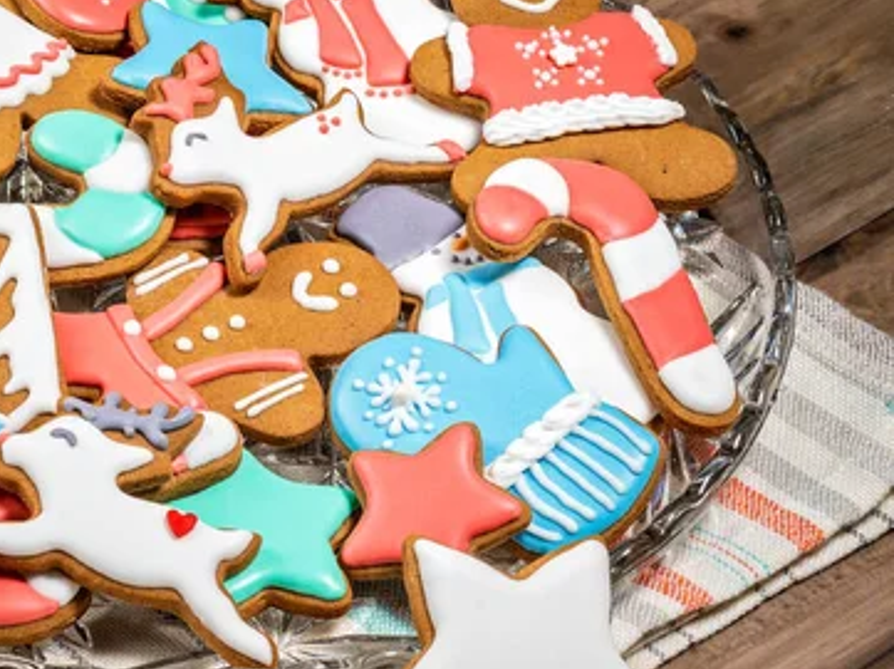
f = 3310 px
What distance separates the gingerbread man cookie at pixel x=234, y=335 from the camera? Reply in plain English.
920 millimetres.
Please tell me the depth of the white reindeer cookie at pixel x=112, y=531 as seen from the camera. Reply in plain English.
The depth is 851 millimetres.
i need the depth for the spot at x=286, y=519
Reply in plain English.
The depth is 872 millimetres.
What's the depth to the spot at x=390, y=638? Reply in plain English.
Looks like 855 millimetres.
What's the range from the camera to the spot at x=177, y=80? Reply in plain English.
Approximately 962 millimetres.
Compute the depth of the spot at x=268, y=350 in camera coordinates. Reply in plain English.
It's about 915 millimetres away.
